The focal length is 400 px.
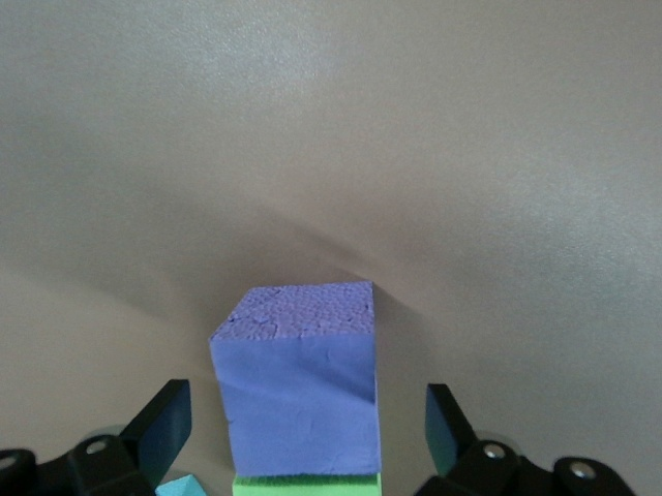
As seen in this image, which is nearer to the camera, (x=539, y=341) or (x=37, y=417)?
(x=539, y=341)

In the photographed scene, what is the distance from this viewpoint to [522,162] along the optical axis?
17.8 cm

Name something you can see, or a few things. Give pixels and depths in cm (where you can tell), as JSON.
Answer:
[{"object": "purple block", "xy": [299, 382], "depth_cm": 14.9}, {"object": "green cube", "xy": [305, 486]}]

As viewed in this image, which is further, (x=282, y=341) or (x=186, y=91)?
(x=186, y=91)

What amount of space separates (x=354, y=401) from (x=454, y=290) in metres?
0.079

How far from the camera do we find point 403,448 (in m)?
0.222

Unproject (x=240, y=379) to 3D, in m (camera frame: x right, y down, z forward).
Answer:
(-0.035, 0.048, 0.150)

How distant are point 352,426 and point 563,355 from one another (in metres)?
0.120

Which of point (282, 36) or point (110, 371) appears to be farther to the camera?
point (110, 371)

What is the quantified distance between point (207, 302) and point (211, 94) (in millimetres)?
101

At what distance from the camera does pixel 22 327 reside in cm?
22.0

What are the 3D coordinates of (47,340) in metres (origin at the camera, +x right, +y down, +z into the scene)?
(-0.160, 0.049, 0.221)

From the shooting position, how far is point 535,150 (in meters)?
0.176

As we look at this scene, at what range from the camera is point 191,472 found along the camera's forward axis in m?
0.239

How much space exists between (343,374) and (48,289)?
0.563 feet

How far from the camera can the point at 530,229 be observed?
185 mm

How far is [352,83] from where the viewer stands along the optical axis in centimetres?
17.4

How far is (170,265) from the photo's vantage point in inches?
8.00
